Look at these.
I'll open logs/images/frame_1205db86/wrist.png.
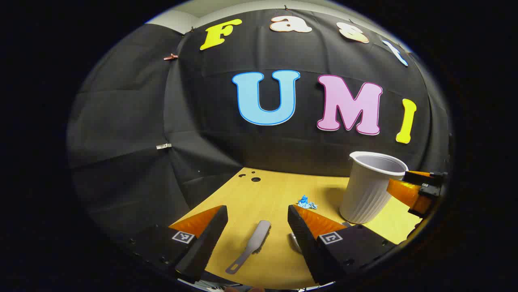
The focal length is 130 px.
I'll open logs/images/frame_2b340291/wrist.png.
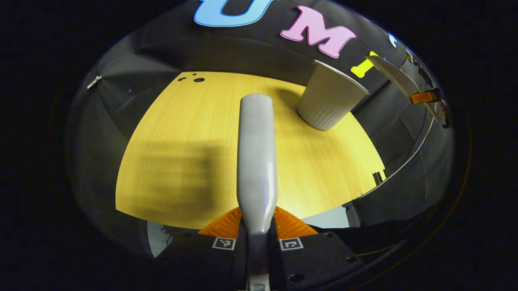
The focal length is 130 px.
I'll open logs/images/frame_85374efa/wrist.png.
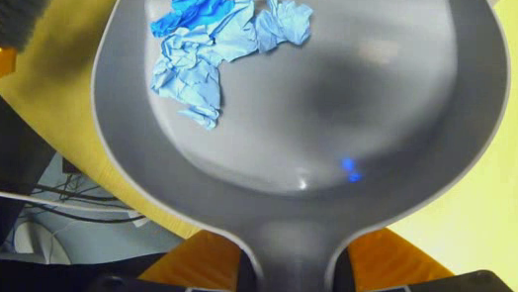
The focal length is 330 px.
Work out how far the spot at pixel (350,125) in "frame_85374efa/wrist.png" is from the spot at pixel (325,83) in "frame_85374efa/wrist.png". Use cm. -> 2.6 cm
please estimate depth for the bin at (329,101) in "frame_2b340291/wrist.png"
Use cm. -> 33.7 cm
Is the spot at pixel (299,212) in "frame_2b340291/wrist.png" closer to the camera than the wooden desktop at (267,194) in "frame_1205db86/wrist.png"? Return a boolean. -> true
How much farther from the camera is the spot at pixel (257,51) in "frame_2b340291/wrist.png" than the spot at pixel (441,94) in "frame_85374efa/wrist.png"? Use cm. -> 31.9 cm
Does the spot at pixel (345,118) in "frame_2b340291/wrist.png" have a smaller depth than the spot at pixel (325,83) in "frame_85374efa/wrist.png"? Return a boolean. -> false
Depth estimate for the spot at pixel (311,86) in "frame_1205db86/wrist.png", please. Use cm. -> 47.9 cm
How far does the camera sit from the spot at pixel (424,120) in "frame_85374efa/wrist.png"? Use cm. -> 13.3 cm
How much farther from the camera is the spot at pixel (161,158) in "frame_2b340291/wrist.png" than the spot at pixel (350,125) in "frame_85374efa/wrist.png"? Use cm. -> 10.3 cm
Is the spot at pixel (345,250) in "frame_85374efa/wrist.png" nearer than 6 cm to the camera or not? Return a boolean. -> false
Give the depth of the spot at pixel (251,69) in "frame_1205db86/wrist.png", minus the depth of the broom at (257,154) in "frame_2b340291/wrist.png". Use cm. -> 40.1 cm
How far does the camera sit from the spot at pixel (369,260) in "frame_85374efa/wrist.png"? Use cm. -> 9.8 cm
